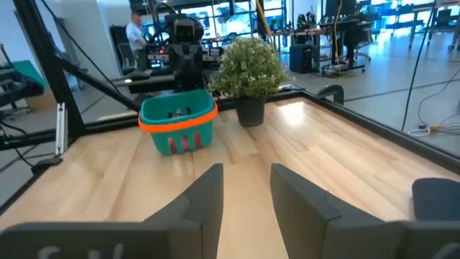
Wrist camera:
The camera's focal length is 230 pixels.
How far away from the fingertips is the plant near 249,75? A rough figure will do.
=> 43 centimeters
